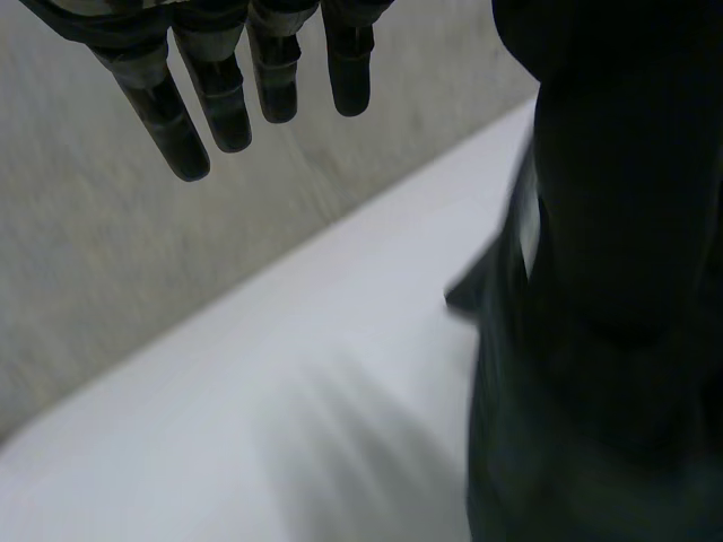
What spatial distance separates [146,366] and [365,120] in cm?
48.7

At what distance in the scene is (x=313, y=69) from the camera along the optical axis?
0.651 meters

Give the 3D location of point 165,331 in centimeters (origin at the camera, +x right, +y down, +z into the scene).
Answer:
(-29.1, 8.4, 65.4)

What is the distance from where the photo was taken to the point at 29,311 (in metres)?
0.571

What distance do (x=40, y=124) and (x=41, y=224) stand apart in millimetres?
120

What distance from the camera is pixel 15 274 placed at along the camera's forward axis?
0.554m

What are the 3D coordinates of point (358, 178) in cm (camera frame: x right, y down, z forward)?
(-0.6, -15.7, 72.9)

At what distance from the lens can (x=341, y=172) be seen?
0.713 metres

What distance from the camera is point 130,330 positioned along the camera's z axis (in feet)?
2.071

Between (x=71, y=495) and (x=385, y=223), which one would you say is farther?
(x=385, y=223)

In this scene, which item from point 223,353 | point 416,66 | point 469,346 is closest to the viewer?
point 469,346

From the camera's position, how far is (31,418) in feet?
1.975

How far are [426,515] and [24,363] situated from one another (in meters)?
0.589

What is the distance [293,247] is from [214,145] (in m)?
0.192

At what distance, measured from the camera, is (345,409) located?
0.352 metres

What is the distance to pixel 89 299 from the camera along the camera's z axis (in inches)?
23.56

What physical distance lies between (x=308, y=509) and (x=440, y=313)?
195 millimetres

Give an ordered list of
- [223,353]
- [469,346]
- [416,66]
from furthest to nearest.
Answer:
1. [416,66]
2. [223,353]
3. [469,346]

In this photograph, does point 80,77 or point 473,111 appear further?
point 473,111

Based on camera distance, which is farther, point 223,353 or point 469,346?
point 223,353

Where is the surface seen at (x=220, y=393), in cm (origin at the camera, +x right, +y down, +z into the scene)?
(-14.5, 12.2, 45.3)

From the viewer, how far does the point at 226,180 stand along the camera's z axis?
0.638 m

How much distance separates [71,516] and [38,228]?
349mm
